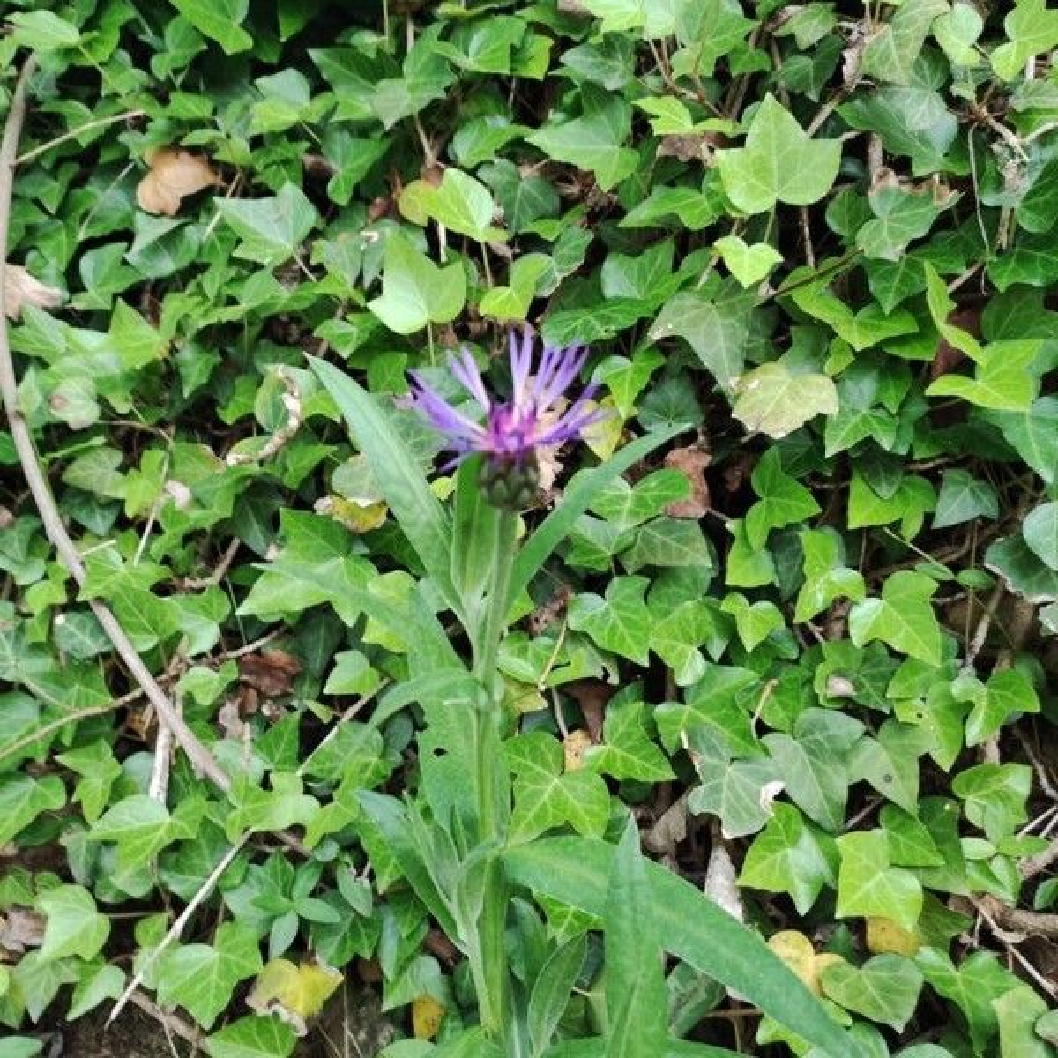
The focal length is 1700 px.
* **the bare stick at <178, 924> overall length (inches):** 4.1
* **direct distance the pale green leaf at <778, 163>–the flower stem at <492, 783> (inches):** 11.6
* **nearest to cam (the narrow green leaf at <681, 930>|the bare stick at <178, 924>):** narrow green leaf
* **the narrow green leaf at <681, 930> width estimate (inches):** 0.8
* **the bare stick at <178, 924> aperture needed (inches):** 0.2
